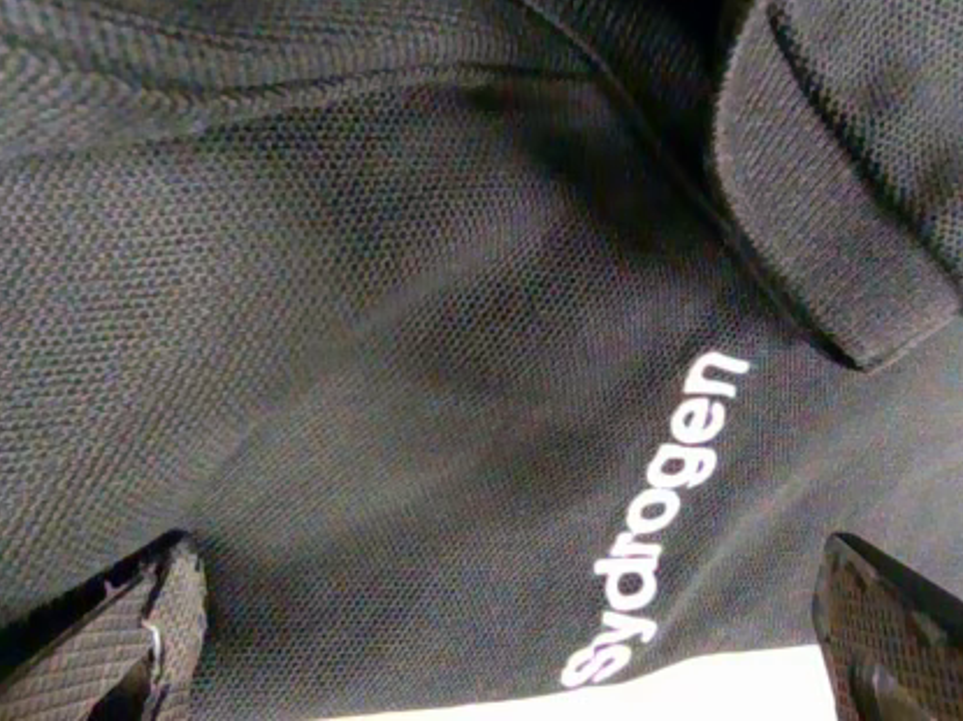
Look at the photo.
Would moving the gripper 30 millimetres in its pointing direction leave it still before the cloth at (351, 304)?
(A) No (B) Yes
(A) No
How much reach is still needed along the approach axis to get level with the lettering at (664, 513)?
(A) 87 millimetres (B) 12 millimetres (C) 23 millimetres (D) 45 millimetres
(C) 23 millimetres
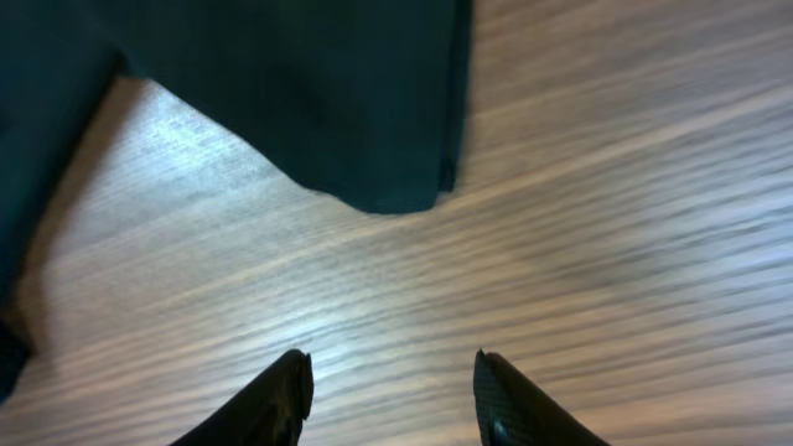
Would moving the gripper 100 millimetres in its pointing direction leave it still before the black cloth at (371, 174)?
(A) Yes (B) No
(B) No
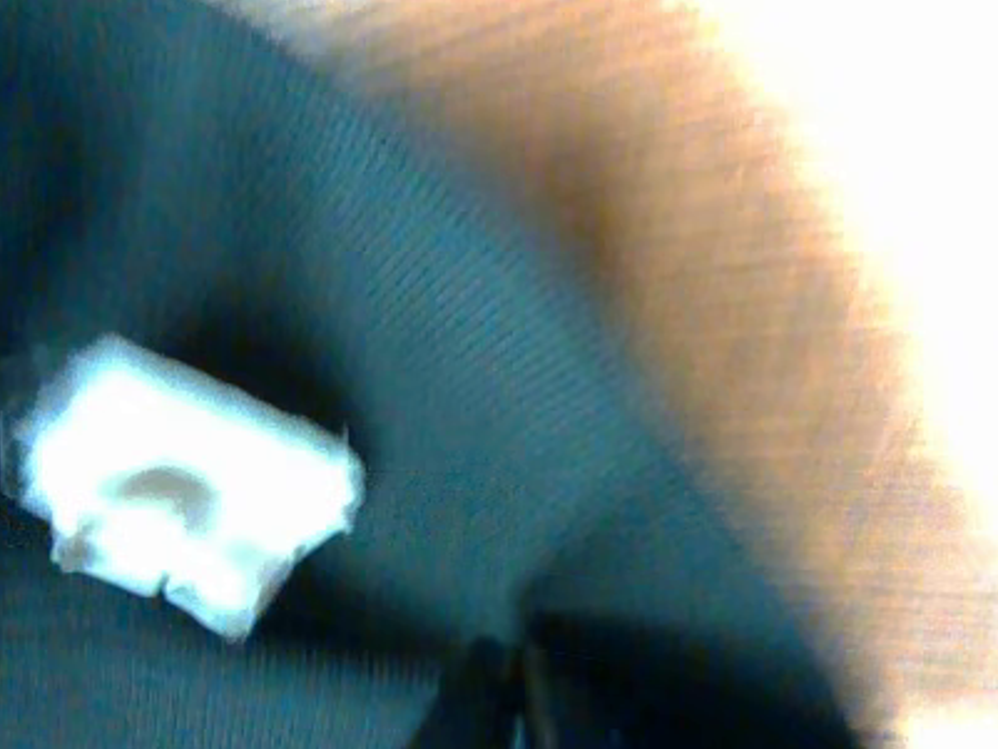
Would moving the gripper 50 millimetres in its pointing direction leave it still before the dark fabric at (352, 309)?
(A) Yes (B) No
(B) No
